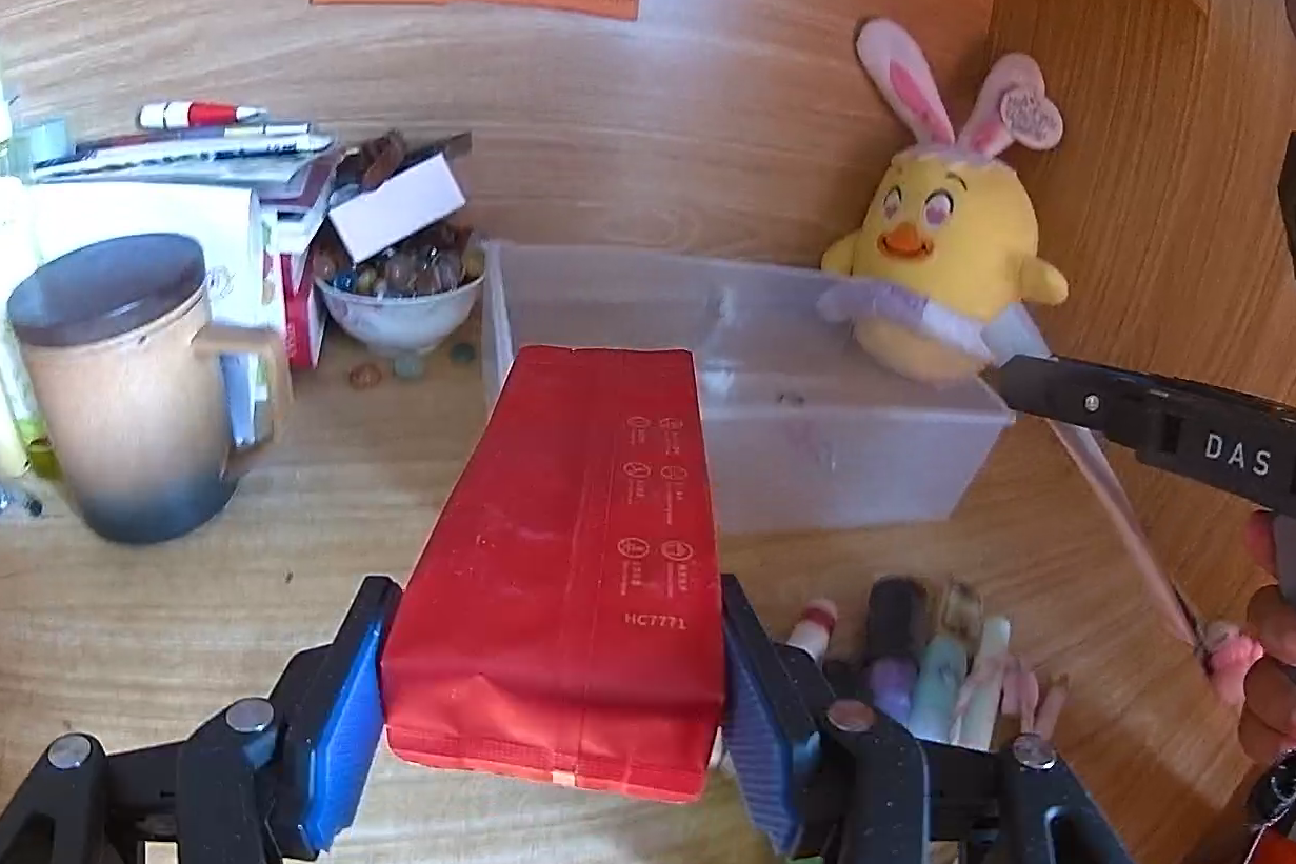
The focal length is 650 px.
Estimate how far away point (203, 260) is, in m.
0.226
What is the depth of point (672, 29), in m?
0.370
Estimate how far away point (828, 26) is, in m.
0.378
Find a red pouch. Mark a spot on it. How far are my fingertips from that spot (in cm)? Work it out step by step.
Where the fingertips would meet: at (551, 595), depth ≈ 13.1 cm
Red pouch: at (575, 568), depth ≈ 10.9 cm
Ahead = object depth − fingertip depth = 10.9 − 13.1 = -2.2 cm
Right of the fingertips ≈ 0.4 cm
Down from the fingertips ≈ -1.1 cm
Distance = √(ahead² + right² + down²) = √((-2.2)² + 0.4² + (-1.1)²) = 2.5 cm
